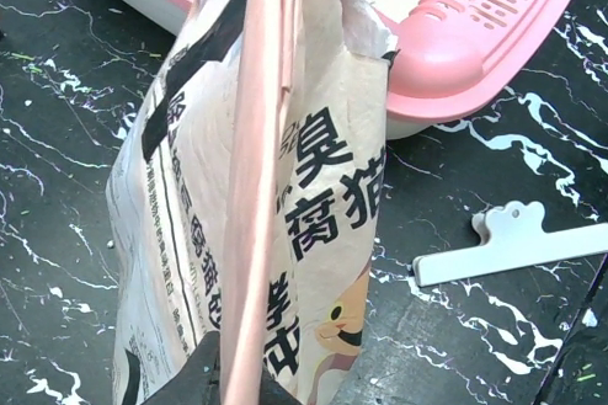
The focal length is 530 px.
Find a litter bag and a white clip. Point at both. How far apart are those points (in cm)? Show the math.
Litter bag: pixel (171, 209), depth ≈ 17.2 cm
White clip: pixel (516, 246), depth ≈ 36.9 cm
Difference in the image plane ≈ 21.6 cm
Depth difference = 36.9 − 17.2 = 19.7 cm
Straight-line distance = √(difference in the image plane² + depth difference²) = √(21.6² + 19.7²) = 29.2 cm
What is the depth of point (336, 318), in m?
0.24
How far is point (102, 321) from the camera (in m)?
0.35
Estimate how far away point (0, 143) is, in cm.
38.0
